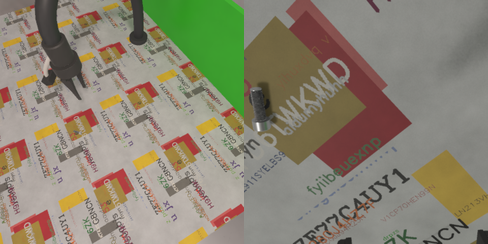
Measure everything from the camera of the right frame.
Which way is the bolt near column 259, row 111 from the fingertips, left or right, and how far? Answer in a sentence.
My estimate is 104 millimeters to the left.
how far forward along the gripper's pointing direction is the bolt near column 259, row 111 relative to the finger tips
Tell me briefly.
About 109 millimeters, forward only.
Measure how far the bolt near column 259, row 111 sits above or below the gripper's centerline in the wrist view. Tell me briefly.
Target offset 24 millimeters up.
